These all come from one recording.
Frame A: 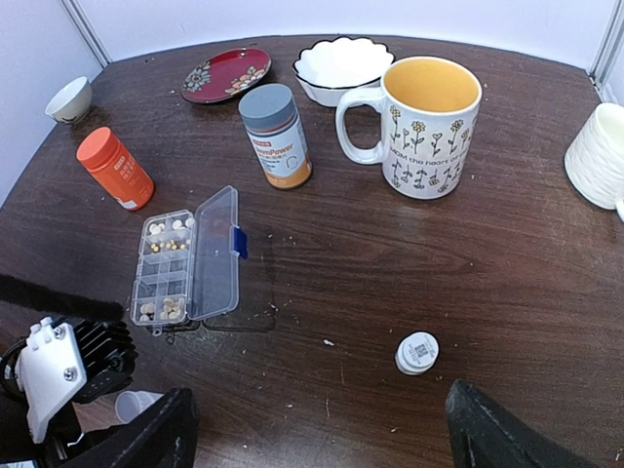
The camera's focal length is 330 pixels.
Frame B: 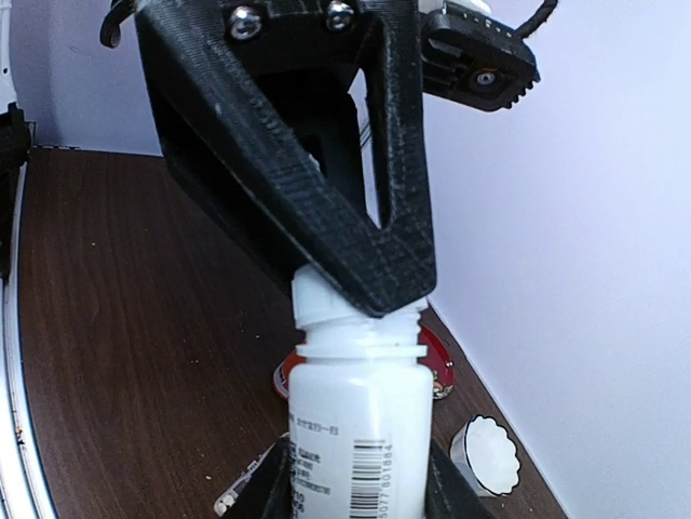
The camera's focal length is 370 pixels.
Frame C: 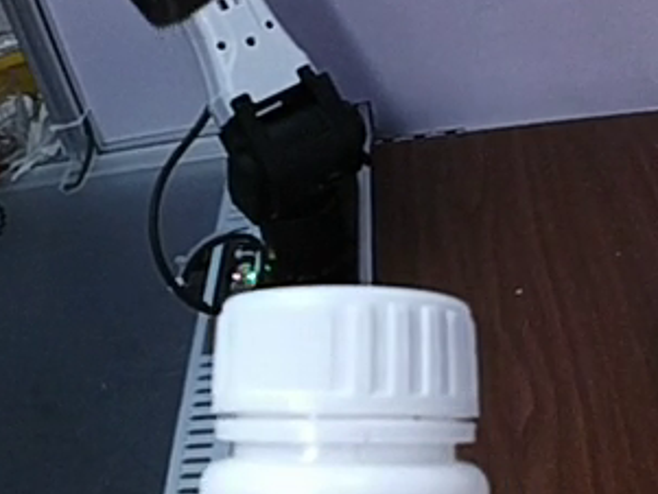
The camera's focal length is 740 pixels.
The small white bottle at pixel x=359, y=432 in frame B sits 6 centimetres from the camera.
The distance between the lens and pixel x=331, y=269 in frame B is 7 centimetres.
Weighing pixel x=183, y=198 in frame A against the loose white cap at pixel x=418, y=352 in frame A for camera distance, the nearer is the loose white cap at pixel x=418, y=352 in frame A.
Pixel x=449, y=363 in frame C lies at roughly 7 centimetres from the camera.
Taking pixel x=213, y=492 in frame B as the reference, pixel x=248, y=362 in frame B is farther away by 13 centimetres.
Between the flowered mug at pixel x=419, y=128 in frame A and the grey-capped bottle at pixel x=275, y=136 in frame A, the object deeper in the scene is the grey-capped bottle.
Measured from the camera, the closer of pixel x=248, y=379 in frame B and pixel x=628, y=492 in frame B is pixel x=248, y=379 in frame B.
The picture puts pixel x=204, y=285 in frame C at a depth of 56 centimetres.
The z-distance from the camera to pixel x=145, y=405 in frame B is 31 centimetres.
